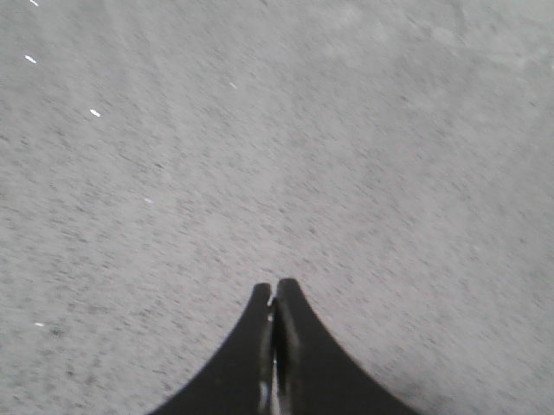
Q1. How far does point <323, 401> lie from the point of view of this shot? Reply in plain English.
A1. I'd estimate 6.3 centimetres.

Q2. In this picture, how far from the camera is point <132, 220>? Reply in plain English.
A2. Point <132, 220> sits about 29.2 centimetres away.

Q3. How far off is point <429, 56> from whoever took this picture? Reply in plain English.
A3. About 44.3 centimetres.

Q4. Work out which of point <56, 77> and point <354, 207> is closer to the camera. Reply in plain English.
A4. point <354, 207>

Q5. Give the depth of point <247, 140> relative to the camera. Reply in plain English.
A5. It's 34.8 centimetres away.

